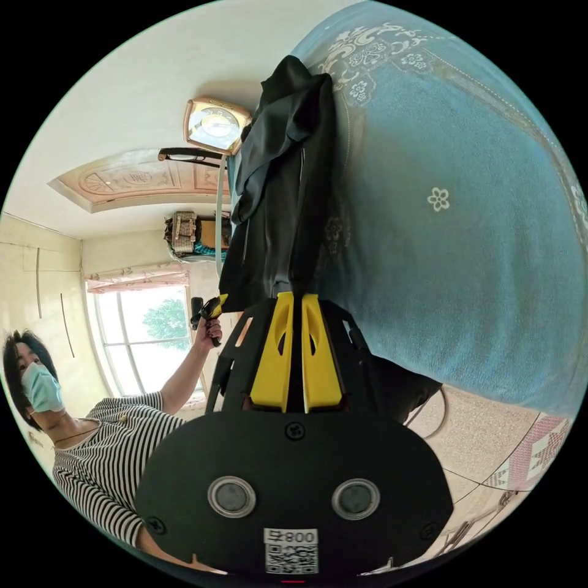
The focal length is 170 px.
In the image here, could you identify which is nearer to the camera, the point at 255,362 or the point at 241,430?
the point at 241,430

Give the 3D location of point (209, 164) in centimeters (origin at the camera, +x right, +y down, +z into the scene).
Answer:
(-73.7, -111.9, 107.7)

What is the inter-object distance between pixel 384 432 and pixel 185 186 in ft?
7.835

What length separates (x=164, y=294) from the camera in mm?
2765

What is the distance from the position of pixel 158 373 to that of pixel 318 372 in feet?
14.925

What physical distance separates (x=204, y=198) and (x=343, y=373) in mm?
2524

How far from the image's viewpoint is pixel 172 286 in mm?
2633

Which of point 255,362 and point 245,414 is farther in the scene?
point 255,362

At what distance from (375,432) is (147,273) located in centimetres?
360.5

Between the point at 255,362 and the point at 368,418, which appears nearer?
the point at 368,418

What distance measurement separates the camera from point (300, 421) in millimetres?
47

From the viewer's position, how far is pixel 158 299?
8.943ft

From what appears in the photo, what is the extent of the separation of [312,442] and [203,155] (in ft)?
5.301

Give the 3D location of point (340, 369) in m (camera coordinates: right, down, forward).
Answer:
(0.019, 0.031, 0.069)

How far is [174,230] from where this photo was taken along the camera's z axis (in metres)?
1.923

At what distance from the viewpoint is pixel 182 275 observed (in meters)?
2.700

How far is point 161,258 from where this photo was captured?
2513 mm

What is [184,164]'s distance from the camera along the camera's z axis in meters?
1.093

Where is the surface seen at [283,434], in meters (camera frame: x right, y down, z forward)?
(-0.004, 0.042, 0.043)

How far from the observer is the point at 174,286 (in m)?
2.656
